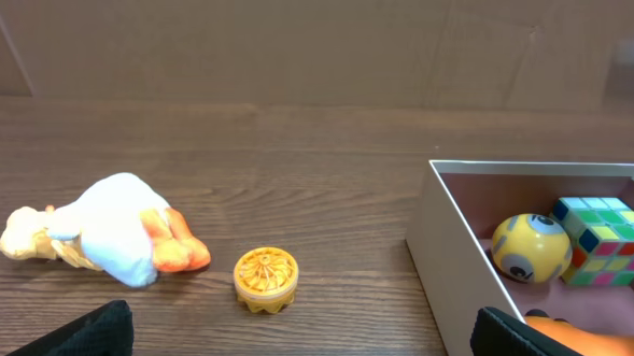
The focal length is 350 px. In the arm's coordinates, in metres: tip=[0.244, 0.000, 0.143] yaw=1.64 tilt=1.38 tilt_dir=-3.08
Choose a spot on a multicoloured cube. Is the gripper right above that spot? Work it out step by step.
Multicoloured cube: at (606, 229)
Going straight down, the gripper lands: below the picture
Offset right in the picture ≈ 0.251 m
Offset up in the picture ≈ 0.155 m
Picture right, in the arm's axes = (cos(yaw), sin(yaw)) = (cos(1.64), sin(1.64)) = (-0.069, 0.998)
Picture up, in the arm's axes = (-sin(yaw), cos(yaw)) = (-0.998, -0.069)
Move = offset right * picture right + offset up * picture up = 0.251 * (-0.069, 0.998) + 0.155 * (-0.998, -0.069) = (-0.172, 0.240) m
Goal = tip + move = (0.244, 0.000) + (-0.172, 0.240) = (0.072, 0.240) m
Distance to move = sqrt((-0.172)^2 + 0.240^2) = 0.295 m
Lined up (within 0.02 m)? 0.295 >= 0.02, so no
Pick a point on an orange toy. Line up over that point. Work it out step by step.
Orange toy: at (618, 353)
Going straight down, the gripper lands: below the picture
Offset right in the picture ≈ 0.163 m
Offset up in the picture ≈ 0.038 m
Picture right, in the arm's axes = (cos(yaw), sin(yaw)) = (cos(1.64), sin(1.64)) = (-0.069, 0.998)
Picture up, in the arm's axes = (-sin(yaw), cos(yaw)) = (-0.998, -0.069)
Move = offset right * picture right + offset up * picture up = 0.163 * (-0.069, 0.998) + 0.038 * (-0.998, -0.069) = (-0.049, 0.160) m
Goal = tip + move = (0.244, 0.000) + (-0.049, 0.160) = (0.195, 0.160) m
Distance to move = sqrt((-0.049)^2 + 0.160^2) = 0.167 m
Lined up before the move (within 0.02 m)? 0.167 >= 0.02, so no
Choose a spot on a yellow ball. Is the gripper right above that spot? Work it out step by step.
Yellow ball: at (532, 243)
Going straight down, the gripper lands: below the picture
Offset right in the picture ≈ 0.186 m
Offset up in the picture ≈ 0.143 m
Picture right, in the arm's axes = (cos(yaw), sin(yaw)) = (cos(1.64), sin(1.64)) = (-0.069, 0.998)
Picture up, in the arm's axes = (-sin(yaw), cos(yaw)) = (-0.998, -0.069)
Move = offset right * picture right + offset up * picture up = 0.186 * (-0.069, 0.998) + 0.143 * (-0.998, -0.069) = (-0.156, 0.176) m
Goal = tip + move = (0.244, 0.000) + (-0.156, 0.176) = (0.088, 0.176) m
Distance to move = sqrt((-0.156)^2 + 0.176^2) = 0.235 m
Lined up (within 0.02 m)? 0.235 >= 0.02, so no
